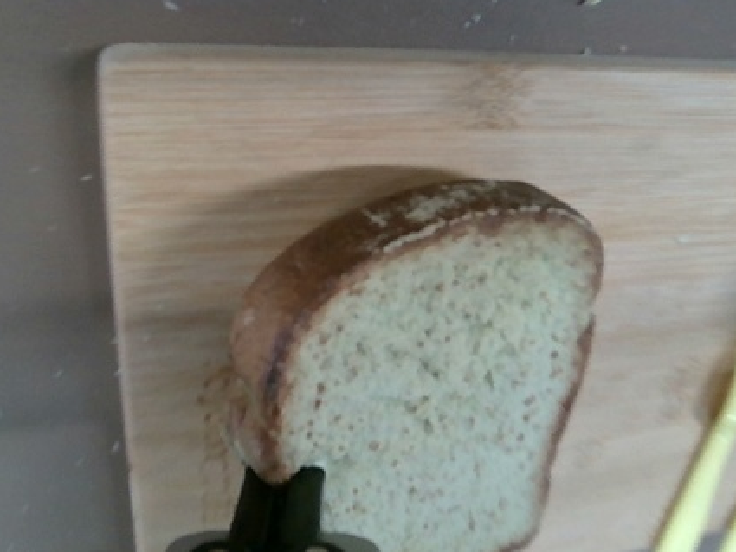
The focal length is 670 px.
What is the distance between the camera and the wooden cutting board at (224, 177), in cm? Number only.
16.2
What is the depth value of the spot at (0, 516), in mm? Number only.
211
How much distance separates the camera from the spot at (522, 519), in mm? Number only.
227
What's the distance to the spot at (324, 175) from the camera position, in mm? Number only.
171
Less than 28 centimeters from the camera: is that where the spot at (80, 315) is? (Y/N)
Y
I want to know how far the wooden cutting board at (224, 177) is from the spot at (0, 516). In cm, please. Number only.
14.1
